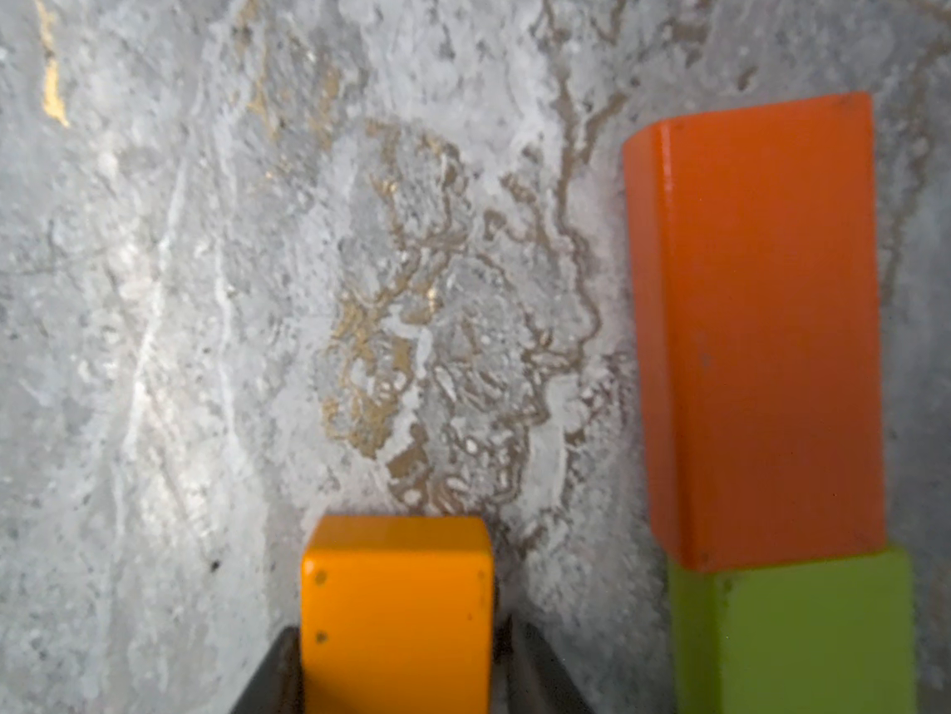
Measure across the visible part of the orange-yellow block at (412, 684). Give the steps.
Real size: about 2.7 cm
Edge pixels: (303, 684), (488, 684)
Apparent size = 488 - 303 = 185 px
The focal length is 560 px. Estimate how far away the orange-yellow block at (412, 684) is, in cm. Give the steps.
Depth = focal length * real size / apparent size = 560 * 2.7 / 185 = 8.2 cm
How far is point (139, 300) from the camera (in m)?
0.089
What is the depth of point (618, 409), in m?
0.092
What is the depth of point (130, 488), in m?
0.093
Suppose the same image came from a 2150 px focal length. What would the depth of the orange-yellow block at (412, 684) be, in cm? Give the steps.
Depth = focal length * real size / apparent size = 2150 * 2.7 / 185 = 31.4 cm
